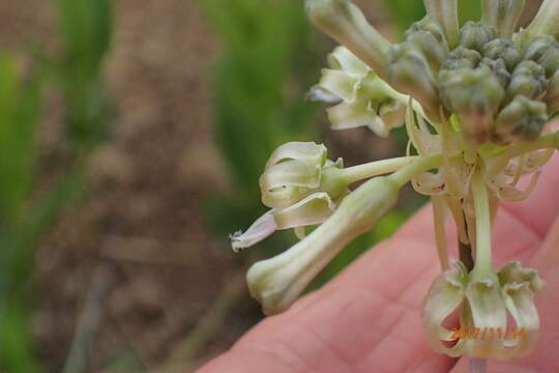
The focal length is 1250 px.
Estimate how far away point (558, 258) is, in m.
0.159
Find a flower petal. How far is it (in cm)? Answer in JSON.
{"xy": [443, 308], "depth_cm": 12.9}
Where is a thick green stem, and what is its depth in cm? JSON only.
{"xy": [481, 224], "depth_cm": 13.3}
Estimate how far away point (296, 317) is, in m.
0.173
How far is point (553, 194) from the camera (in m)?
0.187
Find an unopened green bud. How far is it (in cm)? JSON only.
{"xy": [320, 246], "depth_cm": 13.0}
